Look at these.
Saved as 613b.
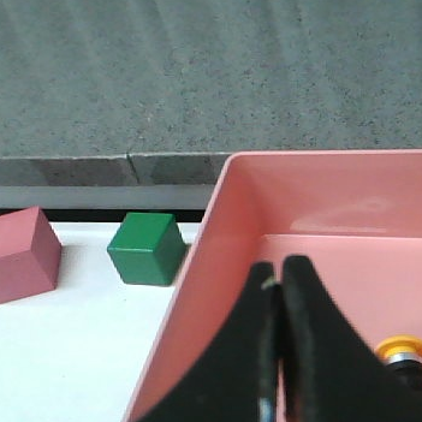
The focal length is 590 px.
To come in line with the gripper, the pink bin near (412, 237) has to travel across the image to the left.
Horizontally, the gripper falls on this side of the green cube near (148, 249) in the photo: right
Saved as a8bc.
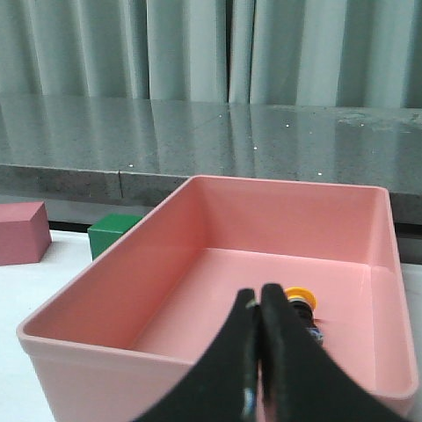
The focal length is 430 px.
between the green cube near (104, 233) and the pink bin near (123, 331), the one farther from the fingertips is the green cube.
